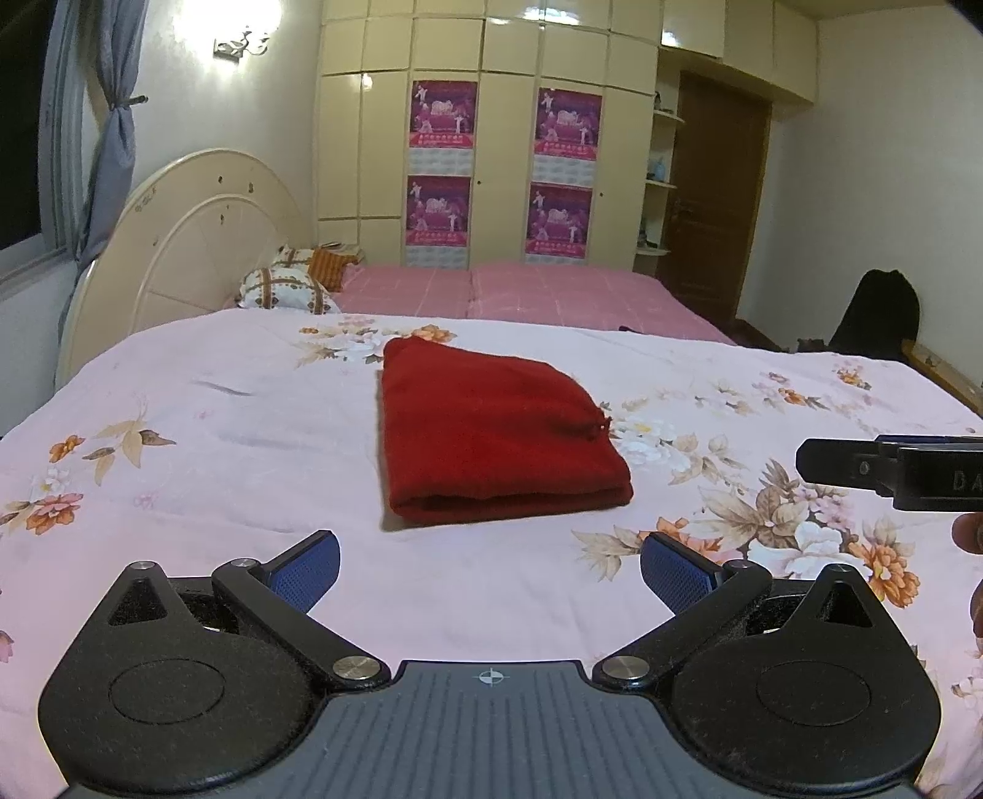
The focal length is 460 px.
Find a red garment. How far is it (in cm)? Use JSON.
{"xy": [483, 436], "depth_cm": 41.8}
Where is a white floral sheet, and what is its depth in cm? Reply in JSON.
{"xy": [213, 439], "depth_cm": 45.1}
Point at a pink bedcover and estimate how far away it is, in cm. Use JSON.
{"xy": [591, 298], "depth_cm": 178.8}
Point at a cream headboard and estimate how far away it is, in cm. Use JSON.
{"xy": [213, 217], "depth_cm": 135.8}
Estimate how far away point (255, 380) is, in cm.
56.8
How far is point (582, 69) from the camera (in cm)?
210.1
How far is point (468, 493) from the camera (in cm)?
37.6
